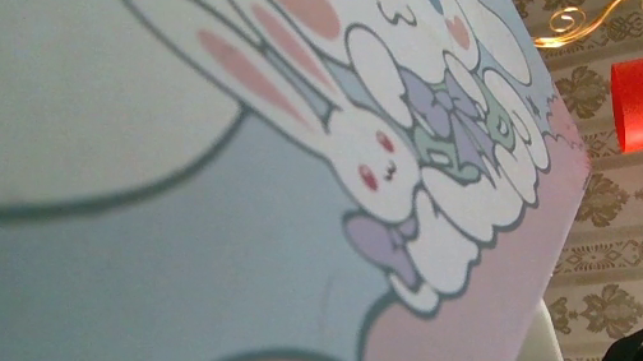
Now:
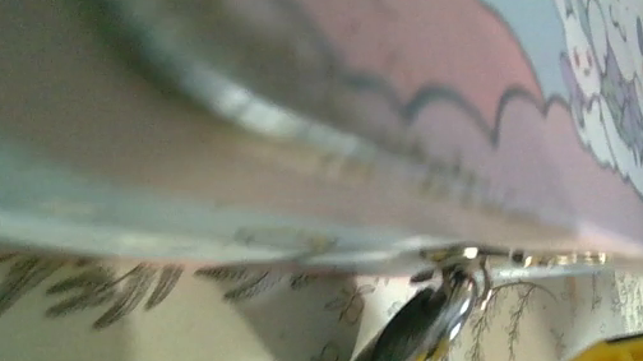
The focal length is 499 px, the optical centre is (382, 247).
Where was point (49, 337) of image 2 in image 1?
out of view
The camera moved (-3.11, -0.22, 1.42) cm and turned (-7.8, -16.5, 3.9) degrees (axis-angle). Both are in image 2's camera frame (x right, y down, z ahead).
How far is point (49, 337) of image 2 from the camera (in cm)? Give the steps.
In image 1: out of view, so can't triangulate
Depth: about 7.8 cm
